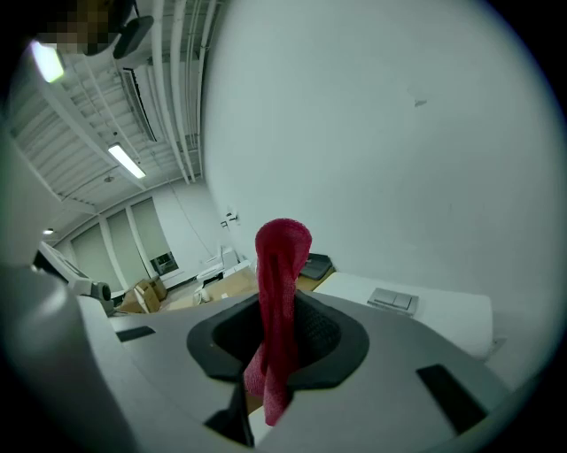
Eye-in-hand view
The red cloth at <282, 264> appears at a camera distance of 9 centimetres.
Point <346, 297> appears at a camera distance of 25 centimetres.
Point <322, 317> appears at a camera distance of 6 centimetres.
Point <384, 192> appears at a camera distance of 27 centimetres.
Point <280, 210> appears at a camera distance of 70 centimetres.
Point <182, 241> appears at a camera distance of 294 centimetres.
